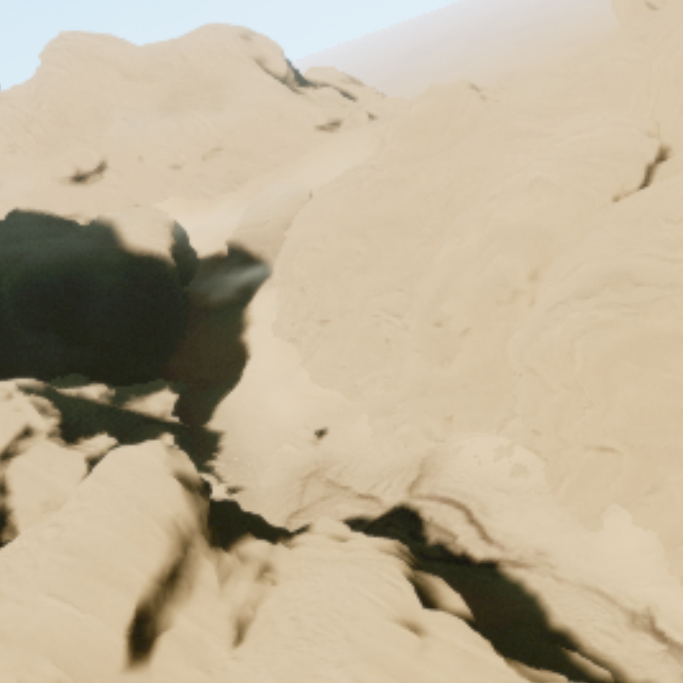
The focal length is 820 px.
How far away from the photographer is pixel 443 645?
972 inches

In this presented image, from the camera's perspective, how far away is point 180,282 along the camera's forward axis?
72080 millimetres

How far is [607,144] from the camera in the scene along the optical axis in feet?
128

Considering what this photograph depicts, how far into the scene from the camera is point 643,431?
3117 centimetres

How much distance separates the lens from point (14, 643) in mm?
24637

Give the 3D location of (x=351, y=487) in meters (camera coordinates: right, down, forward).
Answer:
(0.61, 7.80, 44.70)

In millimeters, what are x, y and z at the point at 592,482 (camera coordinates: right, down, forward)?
(10762, 5951, 35041)

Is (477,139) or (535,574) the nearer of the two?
(535,574)

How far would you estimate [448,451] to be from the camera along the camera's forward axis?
44.0 meters

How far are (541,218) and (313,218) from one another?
20.7 m

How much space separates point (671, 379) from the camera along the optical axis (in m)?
30.2

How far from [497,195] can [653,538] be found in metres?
19.2

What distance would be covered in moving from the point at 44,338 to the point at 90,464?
75.4 feet

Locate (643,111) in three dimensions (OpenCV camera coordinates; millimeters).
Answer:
(16025, -12249, 42464)

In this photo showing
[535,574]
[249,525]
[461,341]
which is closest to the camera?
[249,525]

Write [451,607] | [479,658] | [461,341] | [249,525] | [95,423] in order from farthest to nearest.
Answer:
[95,423] > [461,341] > [249,525] > [451,607] > [479,658]

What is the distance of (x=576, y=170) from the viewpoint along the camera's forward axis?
3881cm

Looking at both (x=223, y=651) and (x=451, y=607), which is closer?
(x=223, y=651)

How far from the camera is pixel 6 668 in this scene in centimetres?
2405

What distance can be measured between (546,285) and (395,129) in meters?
23.6

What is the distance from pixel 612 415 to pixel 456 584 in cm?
985

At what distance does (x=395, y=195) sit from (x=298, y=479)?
63.5ft

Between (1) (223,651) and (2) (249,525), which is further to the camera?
(2) (249,525)
